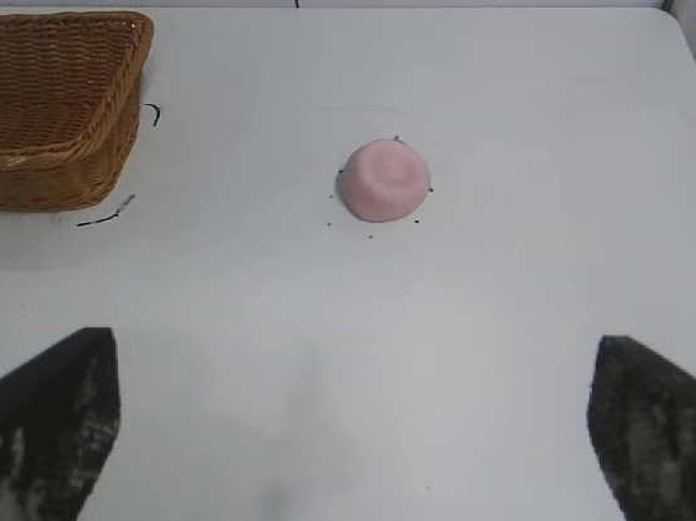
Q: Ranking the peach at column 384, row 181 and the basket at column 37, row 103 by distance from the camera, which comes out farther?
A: Farther: the basket
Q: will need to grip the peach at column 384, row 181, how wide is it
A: It's about 2.6 inches across.
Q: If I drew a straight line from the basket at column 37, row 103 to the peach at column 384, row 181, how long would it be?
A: That's roughly 13.5 inches.
